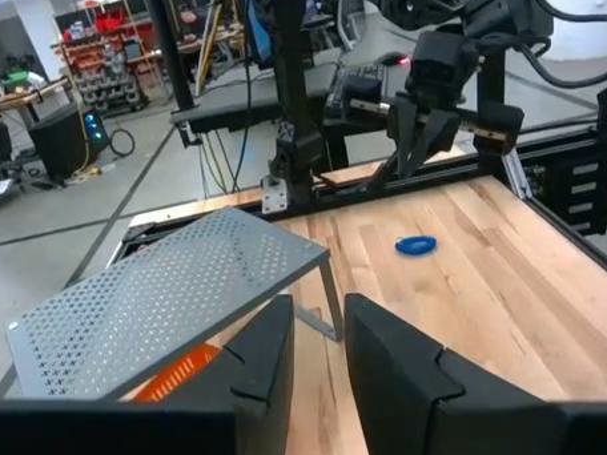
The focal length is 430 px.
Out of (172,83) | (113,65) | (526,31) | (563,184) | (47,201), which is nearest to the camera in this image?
(526,31)

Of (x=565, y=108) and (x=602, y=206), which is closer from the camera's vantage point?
(x=602, y=206)

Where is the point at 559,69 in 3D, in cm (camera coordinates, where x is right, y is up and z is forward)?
(195.3, 120.5, 339.5)

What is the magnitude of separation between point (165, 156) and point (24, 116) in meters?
1.695

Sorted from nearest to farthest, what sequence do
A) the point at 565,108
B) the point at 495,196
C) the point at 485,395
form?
the point at 485,395
the point at 495,196
the point at 565,108

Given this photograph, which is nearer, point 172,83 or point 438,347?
point 438,347

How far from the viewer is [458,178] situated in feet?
2.642

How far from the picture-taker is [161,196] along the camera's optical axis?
10.805ft

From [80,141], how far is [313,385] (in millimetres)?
4636

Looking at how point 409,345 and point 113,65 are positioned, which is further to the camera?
point 113,65

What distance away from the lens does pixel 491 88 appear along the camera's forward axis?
729mm

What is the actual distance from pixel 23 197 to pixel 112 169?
0.879 metres

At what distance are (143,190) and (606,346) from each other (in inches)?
135.59

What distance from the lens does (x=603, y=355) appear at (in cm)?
43.6

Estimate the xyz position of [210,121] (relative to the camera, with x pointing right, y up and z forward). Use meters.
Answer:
(-0.254, 0.289, 1.171)

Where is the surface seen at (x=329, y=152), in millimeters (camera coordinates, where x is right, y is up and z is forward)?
(68, 201, 1165)

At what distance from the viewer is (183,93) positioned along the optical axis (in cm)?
117.0

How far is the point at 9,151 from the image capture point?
4250 millimetres

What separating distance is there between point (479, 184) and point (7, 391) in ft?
6.672

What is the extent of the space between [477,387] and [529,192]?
0.738 m

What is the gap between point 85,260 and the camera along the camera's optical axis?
8.698 ft

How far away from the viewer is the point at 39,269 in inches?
105.55

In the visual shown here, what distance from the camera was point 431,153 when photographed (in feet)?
1.495
